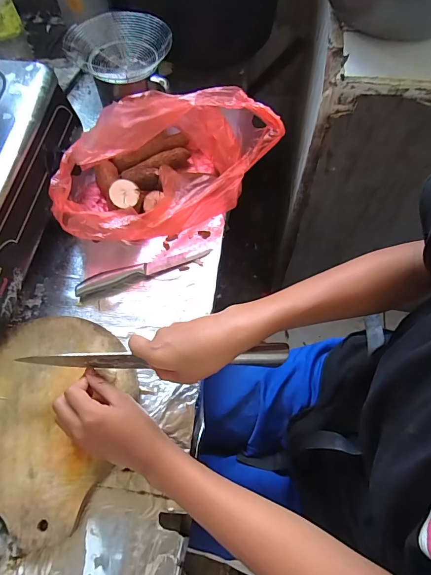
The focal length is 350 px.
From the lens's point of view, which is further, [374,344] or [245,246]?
[245,246]

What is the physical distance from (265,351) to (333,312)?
0.293ft

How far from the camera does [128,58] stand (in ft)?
2.190

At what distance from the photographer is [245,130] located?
0.585 meters

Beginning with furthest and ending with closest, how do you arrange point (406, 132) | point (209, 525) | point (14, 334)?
point (406, 132) > point (14, 334) > point (209, 525)

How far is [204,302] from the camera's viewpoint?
540 millimetres

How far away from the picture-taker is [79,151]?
20.77 inches

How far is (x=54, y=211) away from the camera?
0.489 meters

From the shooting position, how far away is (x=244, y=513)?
344 millimetres

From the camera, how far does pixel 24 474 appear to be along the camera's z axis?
40.9 centimetres

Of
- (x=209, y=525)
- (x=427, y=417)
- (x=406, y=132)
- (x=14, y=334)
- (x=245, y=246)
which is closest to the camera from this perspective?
(x=427, y=417)

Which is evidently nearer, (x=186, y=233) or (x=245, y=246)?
(x=186, y=233)

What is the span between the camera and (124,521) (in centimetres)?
40.3

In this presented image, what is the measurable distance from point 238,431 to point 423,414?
303mm

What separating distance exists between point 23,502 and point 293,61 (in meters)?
1.230

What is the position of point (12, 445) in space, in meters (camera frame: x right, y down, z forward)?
(-0.247, 0.192, 0.425)

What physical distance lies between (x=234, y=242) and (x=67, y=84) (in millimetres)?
702

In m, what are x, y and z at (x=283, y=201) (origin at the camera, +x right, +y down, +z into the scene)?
(0.250, -0.317, 1.285)

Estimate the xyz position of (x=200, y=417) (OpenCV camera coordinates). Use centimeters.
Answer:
(-2.1, 17.9, 47.9)

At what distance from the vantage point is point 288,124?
3.561 feet

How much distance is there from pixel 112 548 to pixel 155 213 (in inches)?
17.25

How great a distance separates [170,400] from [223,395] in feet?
0.300

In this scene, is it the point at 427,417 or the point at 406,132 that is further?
the point at 406,132
